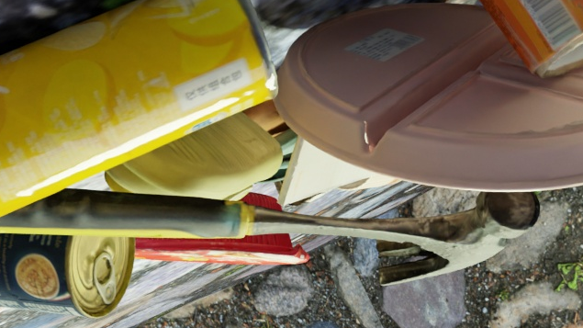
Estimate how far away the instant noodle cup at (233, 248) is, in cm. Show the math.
Edge pixels: (134, 255), (309, 255)
Real span ≈ 17.3 cm
Span in pixels = 309 − 134 = 175 px
Focal length ≈ 840 px
Depth = focal length × real span / span in pixels = 840 × 17.3 / 175 = 83.0 cm
